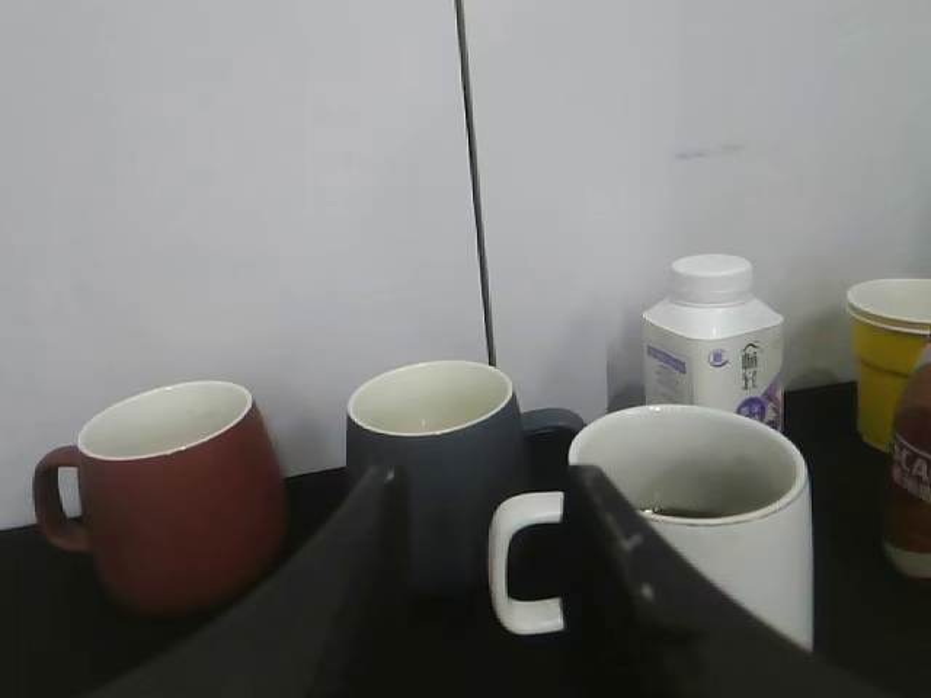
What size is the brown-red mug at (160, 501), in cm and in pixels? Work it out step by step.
Real span: about 11.2 cm
Endpoints: (126, 398), (197, 610)
Apparent span = sqrt((197 - 126)^2 + (610 - 398)^2) = 224 px
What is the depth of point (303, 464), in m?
0.442
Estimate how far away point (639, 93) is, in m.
0.417
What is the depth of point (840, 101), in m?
0.442
